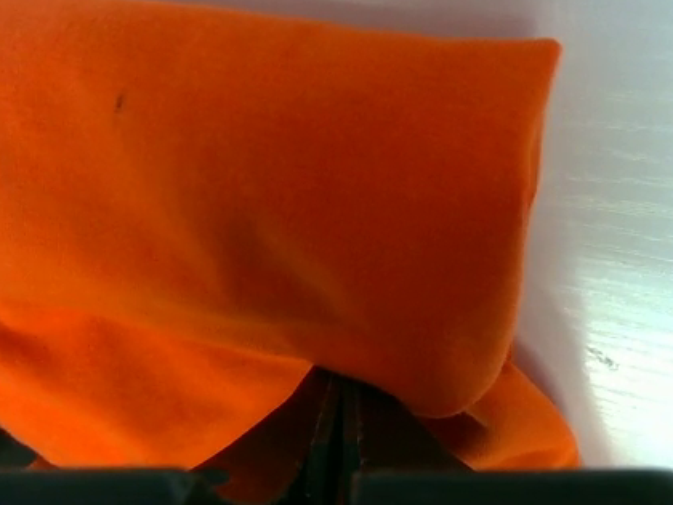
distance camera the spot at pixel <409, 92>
102 mm.
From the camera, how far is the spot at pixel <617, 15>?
I'd say 91 mm.
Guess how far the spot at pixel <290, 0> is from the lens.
Roughly 109 mm.
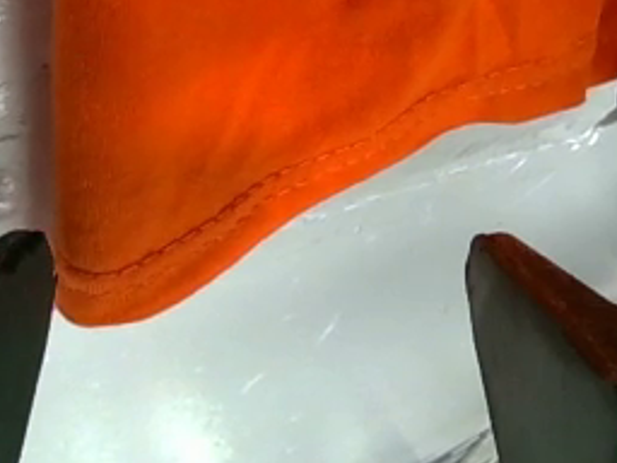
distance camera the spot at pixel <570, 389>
98 mm.
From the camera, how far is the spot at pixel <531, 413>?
I'd say 114 mm.
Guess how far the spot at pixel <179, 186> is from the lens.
Roughly 150 mm.
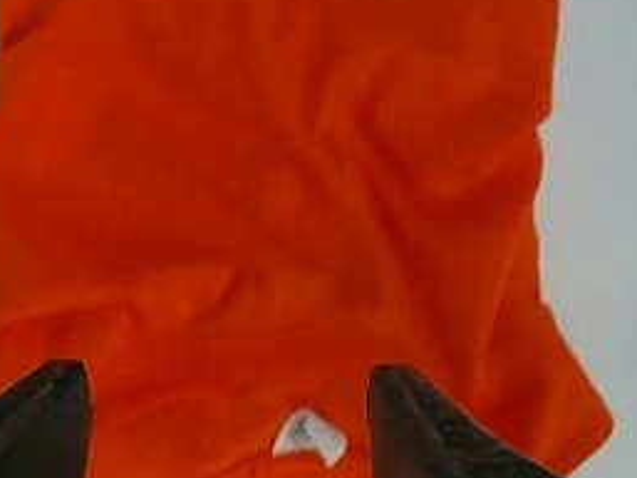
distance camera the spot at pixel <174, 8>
288 mm.
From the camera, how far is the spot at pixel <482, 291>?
I'd say 371 mm.
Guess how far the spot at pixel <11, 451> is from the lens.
Roughly 103 mm.
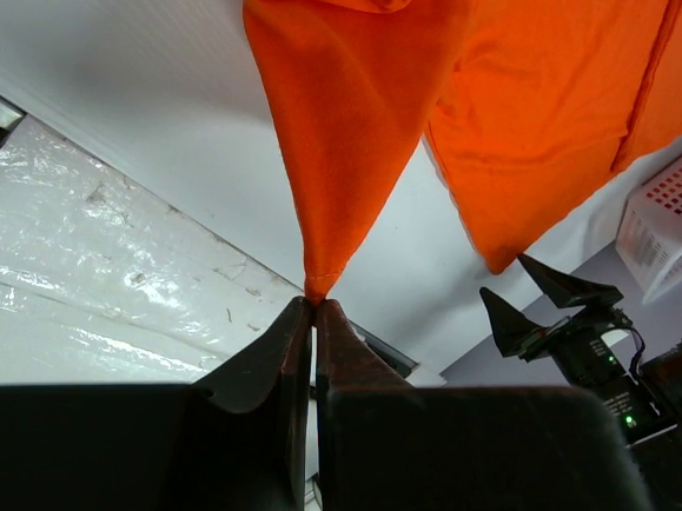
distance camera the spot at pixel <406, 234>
411 mm.
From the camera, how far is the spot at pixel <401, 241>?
I'd say 415 mm.
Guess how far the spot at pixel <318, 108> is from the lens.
Roughly 156 mm.
